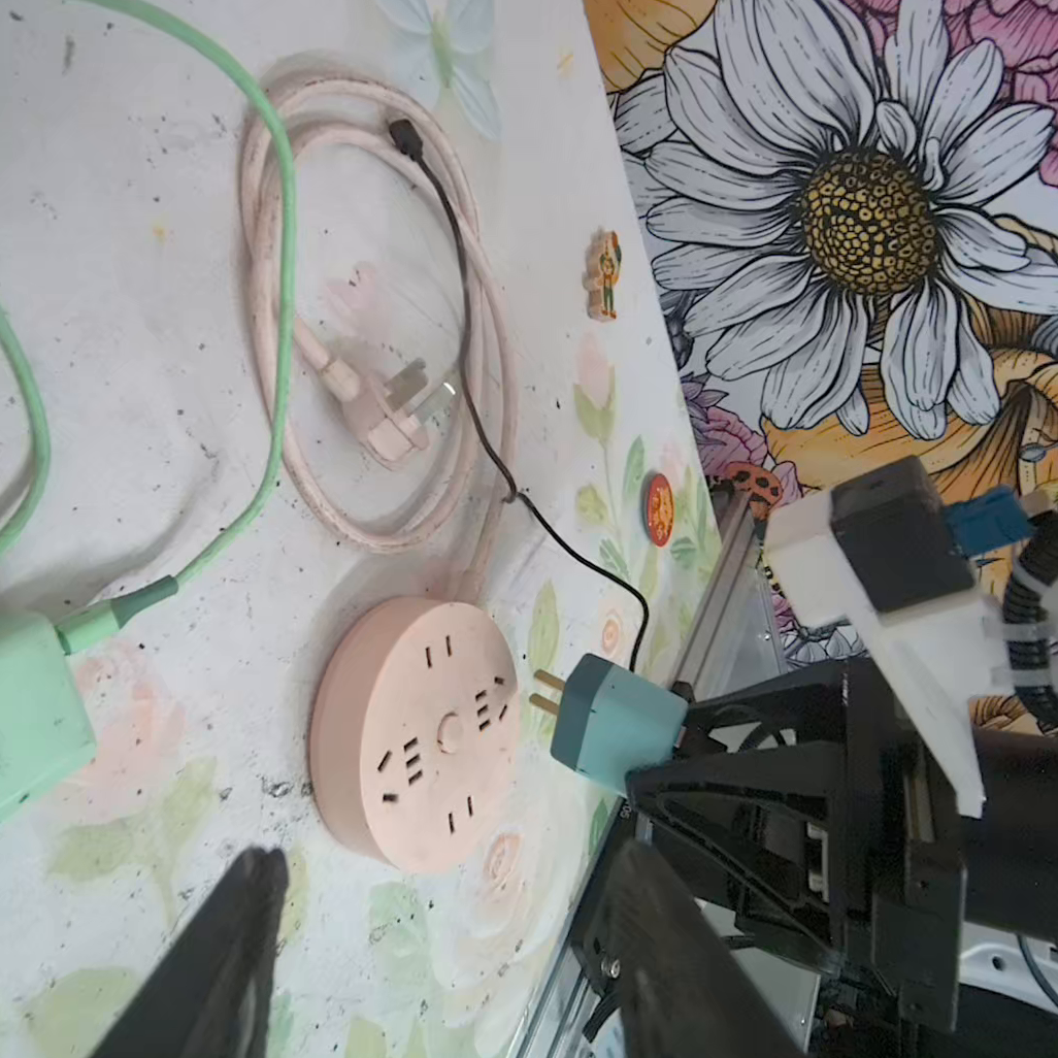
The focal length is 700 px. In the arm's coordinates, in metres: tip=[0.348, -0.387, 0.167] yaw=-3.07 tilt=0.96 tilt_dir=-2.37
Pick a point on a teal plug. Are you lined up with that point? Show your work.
Teal plug: at (615, 712)
Going straight down, the gripper lands at: (72, 738)
Offset right in the picture ≈ 0.174 m
Offset up in the picture ≈ -0.012 m (measured in the arm's xy plane; from this camera angle, the point appears above the landing spot)
Picture right, in the arm's axes = (cos(yaw), sin(yaw)) = (cos(-3.07), sin(-3.07)) = (-0.997, -0.072)
Picture up, in the arm's axes = (-sin(yaw), cos(yaw)) = (0.072, -0.997)
Move = offset right · picture right + offset up · picture up = 0.174 · (-0.997, -0.072) + (-0.012) · (0.072, -0.997) = (-0.174, -0.001) m
Target = tip + move = (0.348, -0.387) + (-0.174, -0.001) = (0.174, -0.388) m
Length of the move = √((-0.174)² + (-0.001)²) = 0.174 m
Lined up (within 0.02 m)? 0.174 ≥ 0.02, so no
